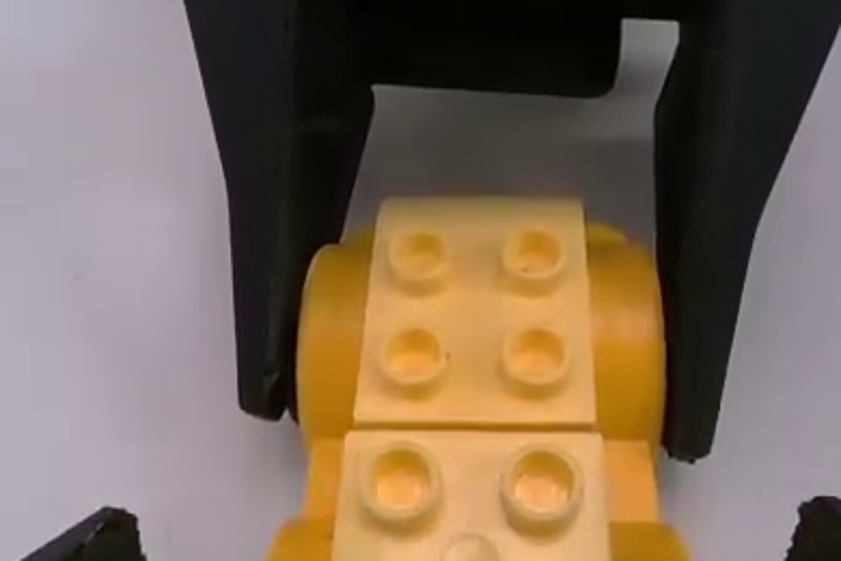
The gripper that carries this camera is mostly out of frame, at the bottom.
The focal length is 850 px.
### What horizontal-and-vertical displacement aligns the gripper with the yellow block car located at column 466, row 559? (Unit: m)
0.000 m to the left, 0.002 m down

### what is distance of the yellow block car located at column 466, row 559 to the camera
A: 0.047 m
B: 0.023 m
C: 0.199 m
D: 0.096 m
D: 0.096 m

